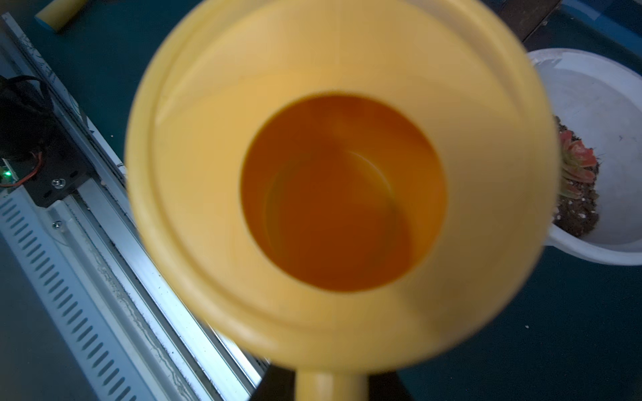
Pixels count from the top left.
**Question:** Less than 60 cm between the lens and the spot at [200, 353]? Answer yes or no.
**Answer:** yes

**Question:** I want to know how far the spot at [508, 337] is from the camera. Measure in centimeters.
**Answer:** That's 27.1 cm.

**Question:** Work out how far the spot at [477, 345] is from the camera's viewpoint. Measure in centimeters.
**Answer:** 26.7 cm.

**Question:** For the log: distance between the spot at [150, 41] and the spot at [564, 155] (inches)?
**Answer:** About 22.6 in.

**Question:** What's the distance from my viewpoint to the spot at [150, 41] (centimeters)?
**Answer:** Roughly 37.3 cm from the viewpoint.

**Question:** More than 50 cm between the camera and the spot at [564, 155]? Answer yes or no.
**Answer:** no

